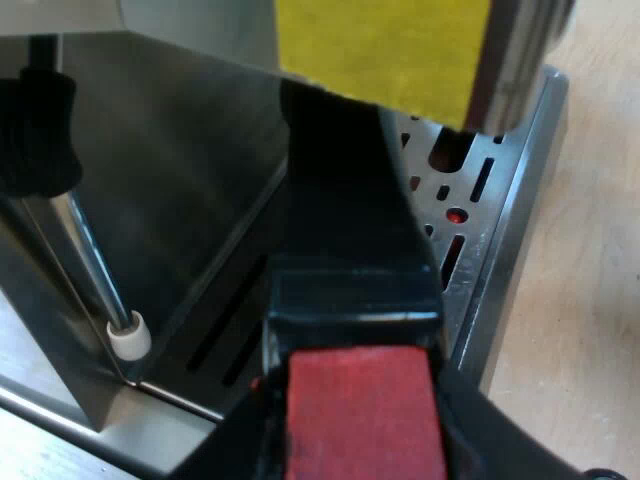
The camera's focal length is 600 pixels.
- Compute the depth of pixel (163, 398) in camera coordinates.
[A] 11 centimeters
[B] 5 centimeters
[C] 2 centimeters
[D] 23 centimeters
- [D] 23 centimeters
- Please give distance of pixel (155, 96) from the dark handle at (345, 200).
[A] 12 centimeters
[B] 3 centimeters
[C] 6 centimeters
[D] 1 centimeter
- [A] 12 centimeters
- How far from pixel (163, 398) is pixel (55, 374)?
[A] 2 centimeters
[B] 9 centimeters
[C] 4 centimeters
[D] 20 centimeters
- [C] 4 centimeters
- Is pixel (55, 374) less than 9 centimeters away from where the picture was taken?
[A] Yes
[B] No
- [B] No
